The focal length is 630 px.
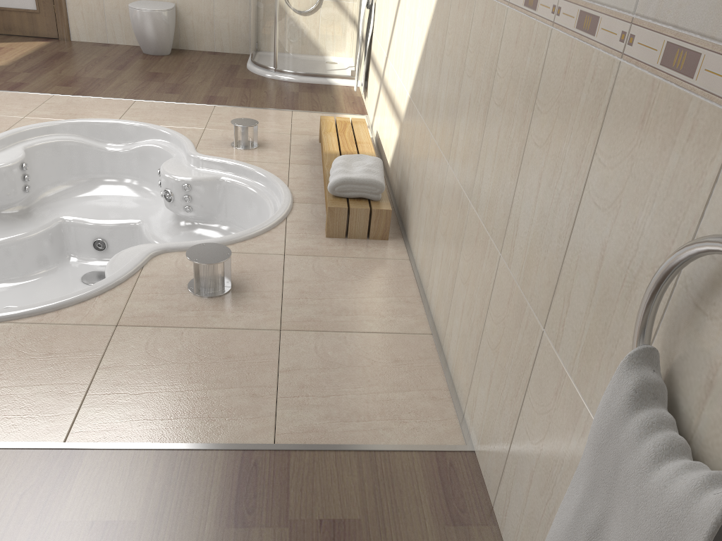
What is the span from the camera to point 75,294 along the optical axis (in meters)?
2.01

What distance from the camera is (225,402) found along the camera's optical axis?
1668 mm

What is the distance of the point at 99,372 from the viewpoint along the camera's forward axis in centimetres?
173

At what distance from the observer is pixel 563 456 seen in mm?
1095

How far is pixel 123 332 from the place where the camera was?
74.5 inches

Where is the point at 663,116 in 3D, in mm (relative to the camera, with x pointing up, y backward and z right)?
(206, -835, 404)

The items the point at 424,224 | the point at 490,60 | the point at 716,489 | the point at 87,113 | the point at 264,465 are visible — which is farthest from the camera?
the point at 87,113

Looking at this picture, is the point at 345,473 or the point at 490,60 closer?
the point at 345,473

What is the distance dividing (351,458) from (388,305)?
0.72 metres

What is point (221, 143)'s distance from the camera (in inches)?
136

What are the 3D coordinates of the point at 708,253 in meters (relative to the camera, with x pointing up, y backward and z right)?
(0.02, -0.67, 0.37)

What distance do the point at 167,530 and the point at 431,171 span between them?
1.43 m

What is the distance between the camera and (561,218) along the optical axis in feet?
3.73

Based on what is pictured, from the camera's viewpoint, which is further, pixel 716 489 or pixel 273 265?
pixel 273 265

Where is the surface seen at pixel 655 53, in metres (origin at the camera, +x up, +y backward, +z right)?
(0.30, -0.86, 0.41)

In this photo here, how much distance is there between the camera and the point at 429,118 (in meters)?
2.28

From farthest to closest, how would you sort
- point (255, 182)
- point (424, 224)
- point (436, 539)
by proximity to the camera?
1. point (255, 182)
2. point (424, 224)
3. point (436, 539)

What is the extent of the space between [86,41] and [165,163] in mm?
2902

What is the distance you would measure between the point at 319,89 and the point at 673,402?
4.26 meters

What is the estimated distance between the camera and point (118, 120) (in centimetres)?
358

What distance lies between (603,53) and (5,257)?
306cm

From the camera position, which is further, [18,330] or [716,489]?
[18,330]

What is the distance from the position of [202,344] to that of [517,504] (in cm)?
102
